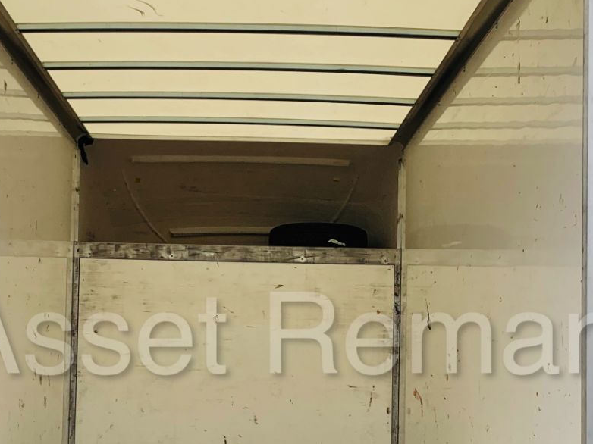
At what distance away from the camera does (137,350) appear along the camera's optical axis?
5.26 m

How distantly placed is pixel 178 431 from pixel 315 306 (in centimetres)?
106

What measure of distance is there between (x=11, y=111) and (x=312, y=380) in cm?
226

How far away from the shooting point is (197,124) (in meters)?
5.31

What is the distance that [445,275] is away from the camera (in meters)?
4.36

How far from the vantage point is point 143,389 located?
523cm

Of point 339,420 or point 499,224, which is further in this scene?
point 339,420

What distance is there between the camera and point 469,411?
3836 mm

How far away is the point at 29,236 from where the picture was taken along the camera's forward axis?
4.30m

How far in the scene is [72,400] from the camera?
5.12 m

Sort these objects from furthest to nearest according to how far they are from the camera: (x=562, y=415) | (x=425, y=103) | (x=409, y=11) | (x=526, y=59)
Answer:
(x=425, y=103) → (x=409, y=11) → (x=526, y=59) → (x=562, y=415)

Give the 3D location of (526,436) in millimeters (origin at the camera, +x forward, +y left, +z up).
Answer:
(3067, -751, -705)

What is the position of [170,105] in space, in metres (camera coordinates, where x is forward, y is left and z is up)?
(5.06, 0.68, 0.61)

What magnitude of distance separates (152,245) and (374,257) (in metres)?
1.26

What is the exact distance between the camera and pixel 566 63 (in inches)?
110

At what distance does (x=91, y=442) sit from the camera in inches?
202

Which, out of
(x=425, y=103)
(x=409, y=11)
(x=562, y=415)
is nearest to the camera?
(x=562, y=415)

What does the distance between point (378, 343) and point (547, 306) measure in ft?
8.03

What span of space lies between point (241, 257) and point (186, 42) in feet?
5.04

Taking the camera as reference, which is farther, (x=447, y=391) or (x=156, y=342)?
(x=156, y=342)

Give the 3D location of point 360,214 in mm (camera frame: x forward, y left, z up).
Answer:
(6124, -406, 37)

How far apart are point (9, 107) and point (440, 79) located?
6.39 feet

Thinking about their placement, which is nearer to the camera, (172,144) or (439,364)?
(439,364)
